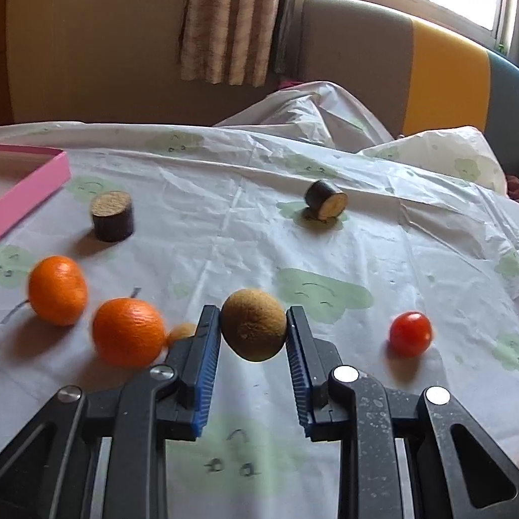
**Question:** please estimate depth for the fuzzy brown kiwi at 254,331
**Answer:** Depth: 10.7 cm.

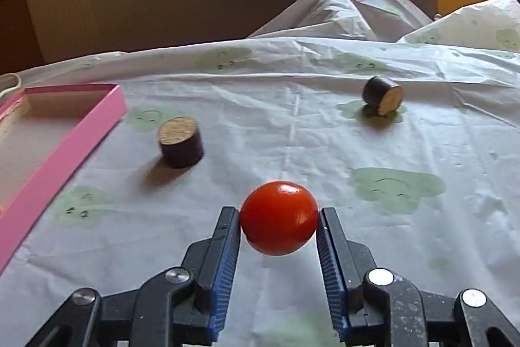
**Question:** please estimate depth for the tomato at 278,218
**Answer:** Depth: 11.2 cm.

